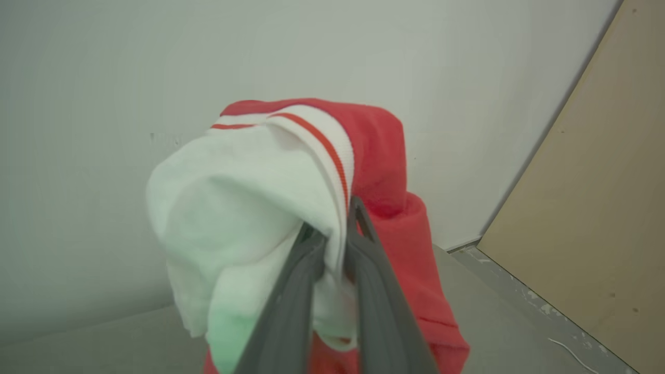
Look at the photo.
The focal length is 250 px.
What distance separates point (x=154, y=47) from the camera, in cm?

Seen from the camera, point (x=154, y=47) lies at a depth of 33.4 cm.

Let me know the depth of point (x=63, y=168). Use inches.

In this image, the depth of point (x=63, y=168) is roughly 13.2 in.

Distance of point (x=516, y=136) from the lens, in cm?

The camera sees point (x=516, y=136) at a depth of 91.4 cm.

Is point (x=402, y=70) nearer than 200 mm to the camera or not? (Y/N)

N

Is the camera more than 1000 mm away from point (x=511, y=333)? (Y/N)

N

